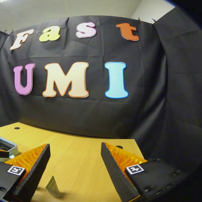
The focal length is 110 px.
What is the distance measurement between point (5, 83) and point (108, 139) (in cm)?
117.2

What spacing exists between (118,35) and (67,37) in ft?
1.521

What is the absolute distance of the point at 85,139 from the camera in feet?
2.292

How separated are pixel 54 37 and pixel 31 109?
799mm

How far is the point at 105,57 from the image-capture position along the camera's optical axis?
73.3 centimetres

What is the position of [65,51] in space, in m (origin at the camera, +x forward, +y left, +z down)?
(0.721, 0.276, -0.478)

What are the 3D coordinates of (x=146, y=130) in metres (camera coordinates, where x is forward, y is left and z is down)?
(0.771, -0.398, 0.272)

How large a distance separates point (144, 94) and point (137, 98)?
0.230ft

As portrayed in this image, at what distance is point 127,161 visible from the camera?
99 mm

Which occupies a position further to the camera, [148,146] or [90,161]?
[148,146]

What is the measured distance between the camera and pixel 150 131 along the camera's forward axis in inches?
30.48

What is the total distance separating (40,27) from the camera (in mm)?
713

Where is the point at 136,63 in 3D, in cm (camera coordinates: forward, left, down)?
(74.0, -30.1, -33.0)

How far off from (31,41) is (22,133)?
3.399 ft

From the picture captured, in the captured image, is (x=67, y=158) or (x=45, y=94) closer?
(x=67, y=158)

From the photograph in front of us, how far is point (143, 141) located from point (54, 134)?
748 millimetres

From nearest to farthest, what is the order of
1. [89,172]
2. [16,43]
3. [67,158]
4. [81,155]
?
[89,172], [67,158], [81,155], [16,43]

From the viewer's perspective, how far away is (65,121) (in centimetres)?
73.6

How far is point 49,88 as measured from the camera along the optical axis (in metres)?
0.710

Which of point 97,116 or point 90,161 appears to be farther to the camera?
point 97,116

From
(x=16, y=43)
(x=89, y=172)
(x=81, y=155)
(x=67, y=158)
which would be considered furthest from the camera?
(x=16, y=43)

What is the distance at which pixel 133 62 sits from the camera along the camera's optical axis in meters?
0.740

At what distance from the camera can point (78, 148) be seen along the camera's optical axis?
565 mm
